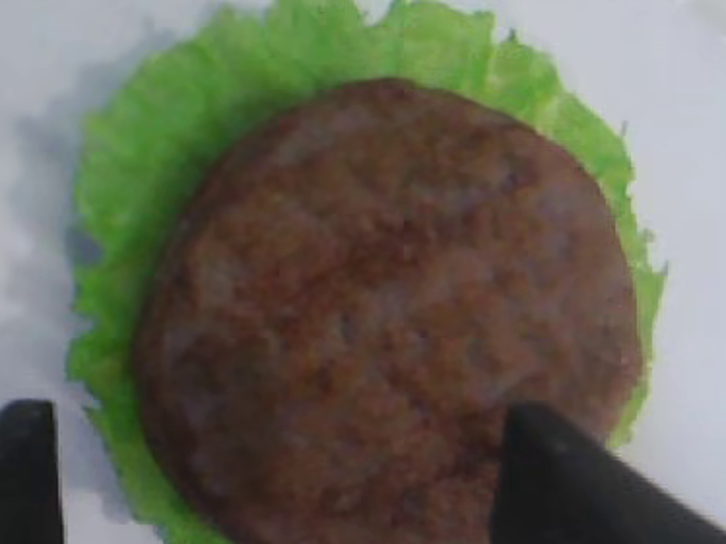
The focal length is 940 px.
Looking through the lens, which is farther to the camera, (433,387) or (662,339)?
(662,339)

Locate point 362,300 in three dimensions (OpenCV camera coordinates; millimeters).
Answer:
(0, 5, 160)

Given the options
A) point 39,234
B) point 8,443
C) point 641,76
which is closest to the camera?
point 8,443

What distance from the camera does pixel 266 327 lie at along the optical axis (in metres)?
0.16

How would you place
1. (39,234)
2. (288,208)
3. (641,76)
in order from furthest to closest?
(641,76)
(39,234)
(288,208)

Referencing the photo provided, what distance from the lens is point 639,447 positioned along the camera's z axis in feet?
0.74

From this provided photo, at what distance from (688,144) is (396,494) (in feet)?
0.38

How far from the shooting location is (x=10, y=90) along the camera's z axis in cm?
18.3

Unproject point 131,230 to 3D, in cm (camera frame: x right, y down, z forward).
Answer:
(-4.2, -0.8, 17.0)

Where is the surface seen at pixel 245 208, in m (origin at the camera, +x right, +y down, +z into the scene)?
(-0.020, -0.011, 0.160)

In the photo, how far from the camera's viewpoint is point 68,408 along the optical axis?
0.617ft

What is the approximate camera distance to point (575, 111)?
0.19 m

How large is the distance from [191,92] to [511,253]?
2.55 inches

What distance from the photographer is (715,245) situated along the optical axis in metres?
0.23

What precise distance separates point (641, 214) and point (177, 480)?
12.4 cm

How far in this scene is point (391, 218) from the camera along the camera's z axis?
162mm

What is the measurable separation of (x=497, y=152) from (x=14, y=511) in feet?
0.34

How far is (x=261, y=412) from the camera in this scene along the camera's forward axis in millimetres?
157

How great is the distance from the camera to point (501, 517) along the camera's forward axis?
0.392 ft

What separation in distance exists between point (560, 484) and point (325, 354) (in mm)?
66

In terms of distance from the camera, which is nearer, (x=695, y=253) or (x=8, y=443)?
(x=8, y=443)
